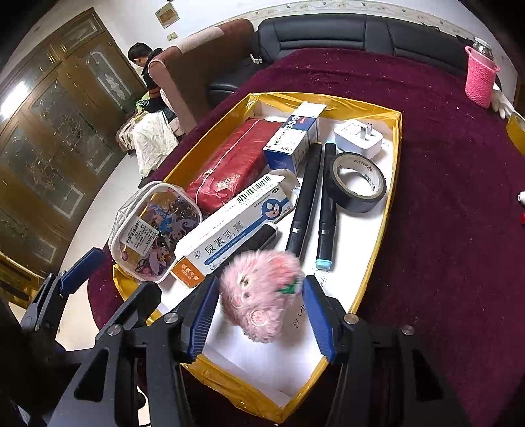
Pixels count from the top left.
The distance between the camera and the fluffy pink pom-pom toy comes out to 10.0 cm.
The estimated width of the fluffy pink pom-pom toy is 4.2 cm.
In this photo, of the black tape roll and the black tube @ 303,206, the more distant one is the black tube.
